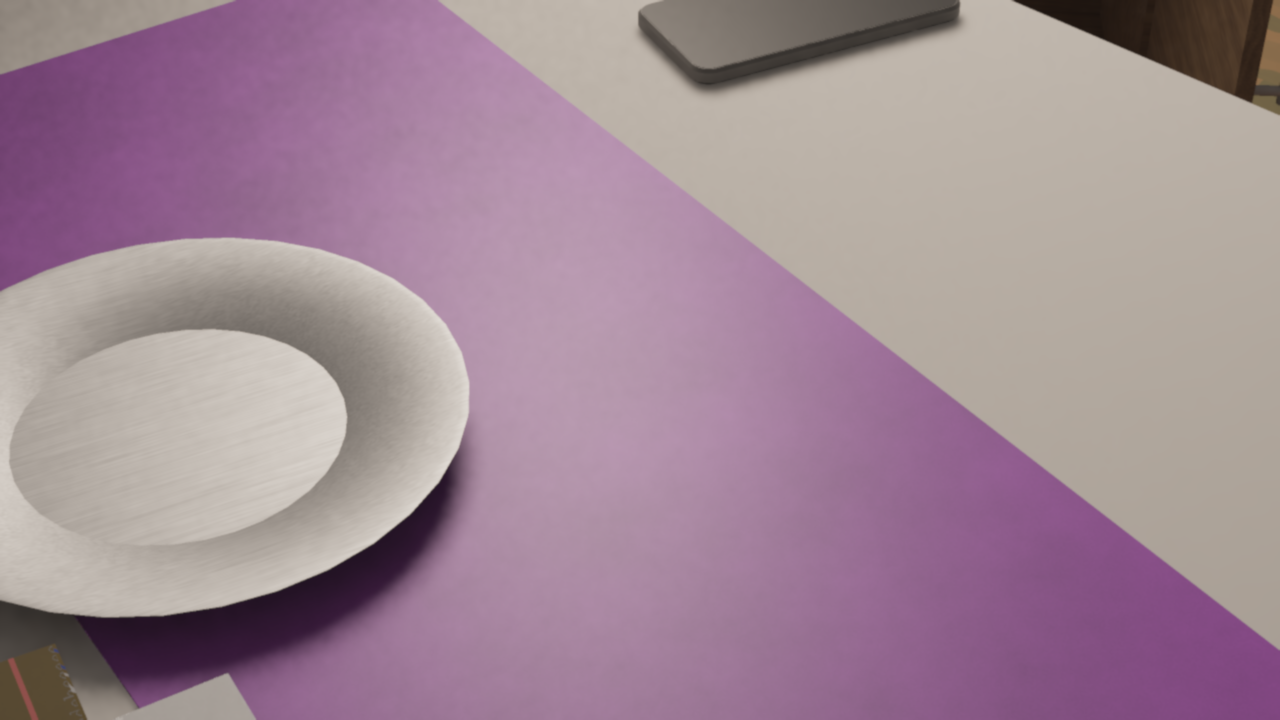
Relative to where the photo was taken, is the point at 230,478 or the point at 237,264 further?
the point at 237,264

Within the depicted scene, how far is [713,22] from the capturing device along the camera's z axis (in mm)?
1004

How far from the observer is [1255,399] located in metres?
0.799

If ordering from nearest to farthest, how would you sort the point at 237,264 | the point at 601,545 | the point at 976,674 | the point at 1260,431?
the point at 976,674
the point at 601,545
the point at 1260,431
the point at 237,264

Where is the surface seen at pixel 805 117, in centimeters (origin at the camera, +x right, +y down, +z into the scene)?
(7.4, -10.8, 95.4)

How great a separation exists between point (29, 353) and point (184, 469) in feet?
0.297

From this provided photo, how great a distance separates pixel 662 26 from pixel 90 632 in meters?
0.430

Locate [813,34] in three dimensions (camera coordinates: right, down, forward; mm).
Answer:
(80, -151, 996)

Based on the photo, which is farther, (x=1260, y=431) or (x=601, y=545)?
(x=1260, y=431)

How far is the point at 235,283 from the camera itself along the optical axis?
2.744 feet

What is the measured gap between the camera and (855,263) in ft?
2.846

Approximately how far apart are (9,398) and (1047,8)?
161.1 cm

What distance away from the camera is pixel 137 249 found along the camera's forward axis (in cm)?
84.7

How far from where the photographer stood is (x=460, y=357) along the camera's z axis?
79.3cm

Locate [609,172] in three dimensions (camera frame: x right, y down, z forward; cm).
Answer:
(-1.3, -8.0, 91.8)

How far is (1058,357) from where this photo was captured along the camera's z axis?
2.688 ft

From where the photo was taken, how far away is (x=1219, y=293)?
2.793ft

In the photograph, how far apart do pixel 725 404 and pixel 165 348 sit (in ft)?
0.702

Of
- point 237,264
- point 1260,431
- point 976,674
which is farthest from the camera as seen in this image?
point 237,264

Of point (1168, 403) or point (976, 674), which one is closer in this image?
point (976, 674)

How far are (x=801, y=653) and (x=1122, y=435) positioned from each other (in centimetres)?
16.6

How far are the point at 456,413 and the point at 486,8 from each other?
324 millimetres

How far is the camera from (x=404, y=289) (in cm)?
82.6
